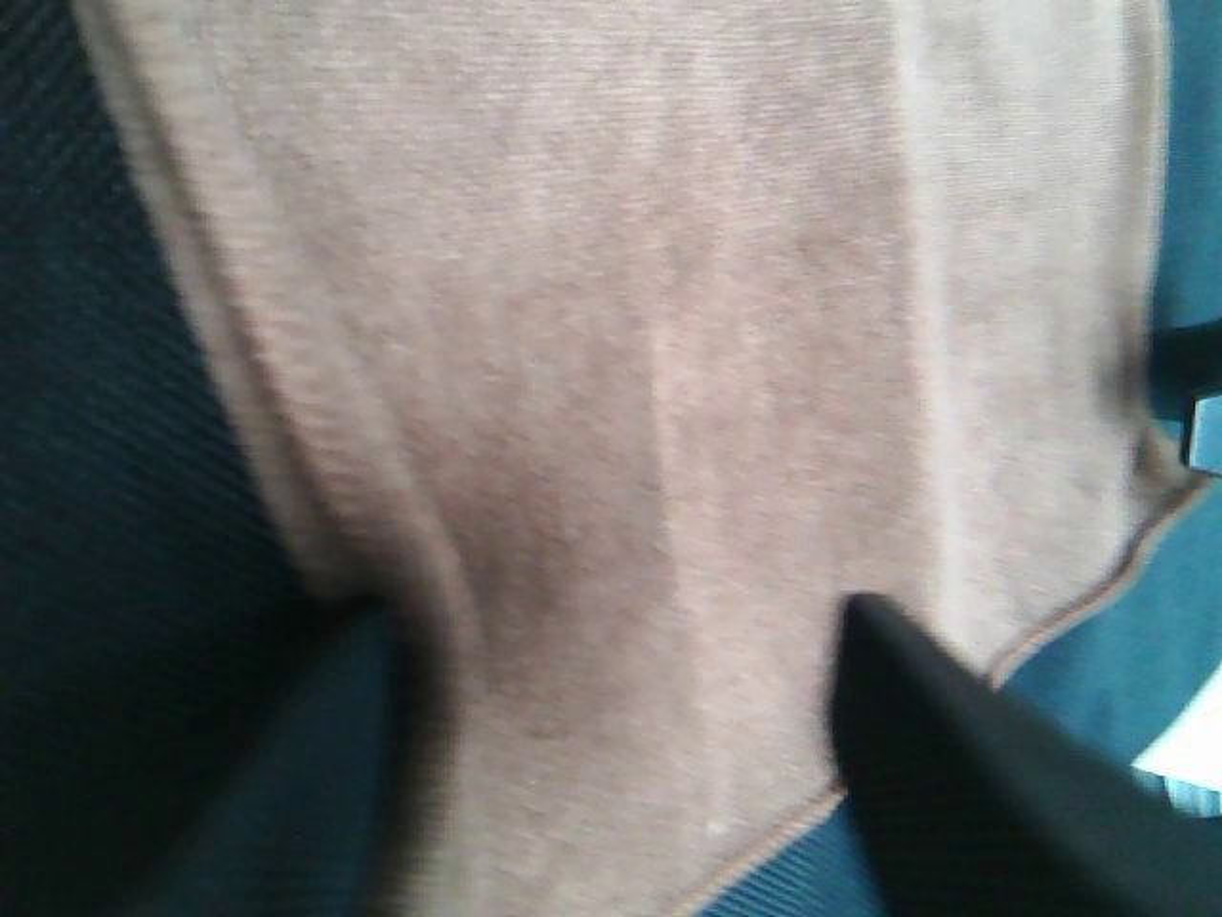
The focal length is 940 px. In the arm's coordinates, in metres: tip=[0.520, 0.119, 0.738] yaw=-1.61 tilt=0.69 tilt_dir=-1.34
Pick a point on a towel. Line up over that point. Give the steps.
Towel: pixel (631, 383)
Where the gripper would land: (534, 623)
Error right in the image ≈ 0.021 m
Error up in the image ≈ 0.032 m
Image right, in the arm's axes = (cos(yaw), sin(yaw)) = (cos(-1.61), sin(-1.61)) = (-0.039, -0.999)
Image up, in the arm's axes = (-sin(yaw), cos(yaw)) = (0.999, -0.039)
Move = error right · image right + error up · image up = 0.021 · (-0.039, -0.999) + 0.032 · (0.999, -0.039) = (0.031, -0.022) m
Goal = tip + move = (0.520, 0.119) + (0.031, -0.022) = (0.551, 0.097) m
Distance to move = √(0.031² + (-0.022)²) = 0.038 m
Already lined up (within 0.02 m)? 0.038 ≥ 0.02, so no
